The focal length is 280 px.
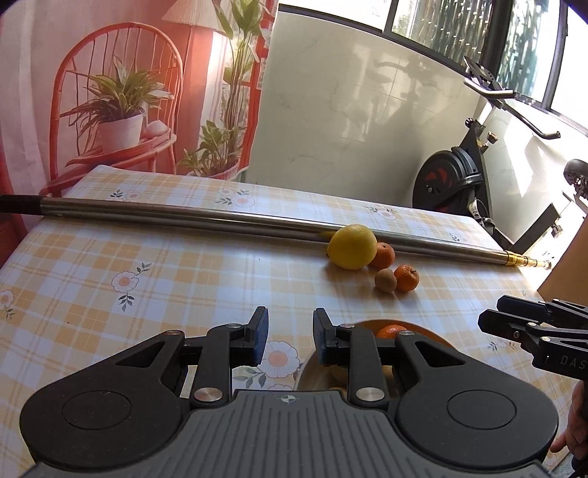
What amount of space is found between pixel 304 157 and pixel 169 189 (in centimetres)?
110.7

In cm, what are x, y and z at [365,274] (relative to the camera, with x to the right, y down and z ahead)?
(10.0, 3.3, 34.8)

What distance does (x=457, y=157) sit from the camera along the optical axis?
43.24 inches

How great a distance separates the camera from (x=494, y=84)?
863 mm

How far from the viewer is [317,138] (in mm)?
1364

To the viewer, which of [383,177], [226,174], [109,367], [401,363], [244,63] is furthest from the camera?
[383,177]

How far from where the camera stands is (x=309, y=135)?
1.348m

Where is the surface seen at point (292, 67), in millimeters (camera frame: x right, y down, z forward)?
(19, -873, 1119)

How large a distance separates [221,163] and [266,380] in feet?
3.219

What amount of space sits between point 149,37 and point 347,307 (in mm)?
734

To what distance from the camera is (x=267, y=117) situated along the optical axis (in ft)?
4.141

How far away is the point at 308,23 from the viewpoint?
0.983 m

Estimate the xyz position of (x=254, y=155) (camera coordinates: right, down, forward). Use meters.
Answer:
(-0.177, -0.487, 1.373)

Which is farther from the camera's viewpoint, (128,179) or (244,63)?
(244,63)

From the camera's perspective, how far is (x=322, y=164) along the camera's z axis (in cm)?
145.7

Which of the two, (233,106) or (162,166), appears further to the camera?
(233,106)

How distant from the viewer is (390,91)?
1.227 meters

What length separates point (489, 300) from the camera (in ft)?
1.154

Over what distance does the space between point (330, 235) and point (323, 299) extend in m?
0.102

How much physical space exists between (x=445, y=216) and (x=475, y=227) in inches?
3.70

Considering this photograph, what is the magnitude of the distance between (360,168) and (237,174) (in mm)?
722

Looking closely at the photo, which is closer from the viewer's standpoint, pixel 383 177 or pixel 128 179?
pixel 128 179

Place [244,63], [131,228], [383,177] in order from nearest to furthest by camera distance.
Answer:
[131,228]
[244,63]
[383,177]
